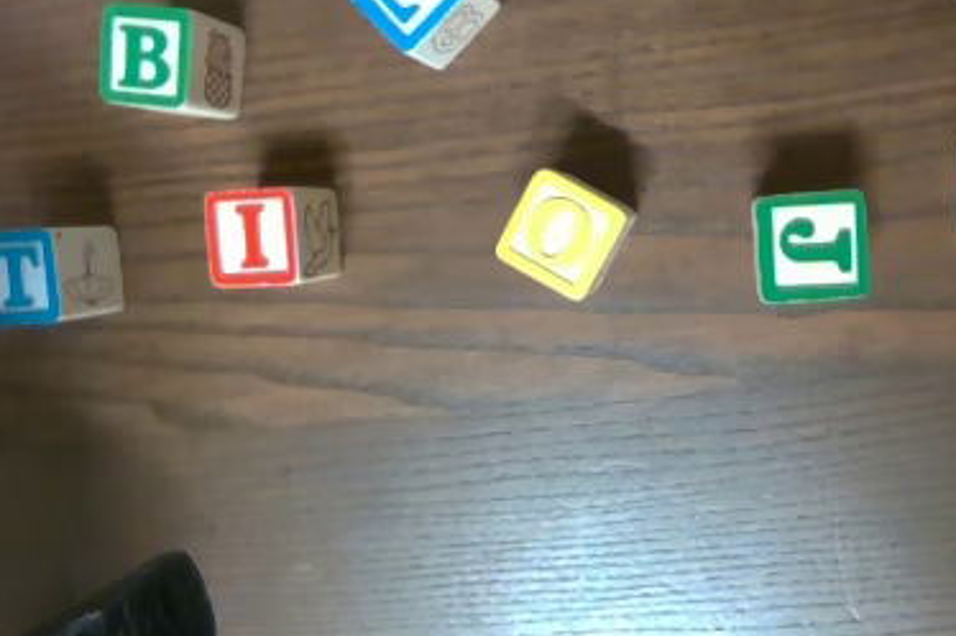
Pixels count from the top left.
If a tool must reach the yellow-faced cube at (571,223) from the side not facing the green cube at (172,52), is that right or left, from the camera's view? right
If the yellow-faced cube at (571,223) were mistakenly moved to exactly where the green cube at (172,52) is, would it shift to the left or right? left
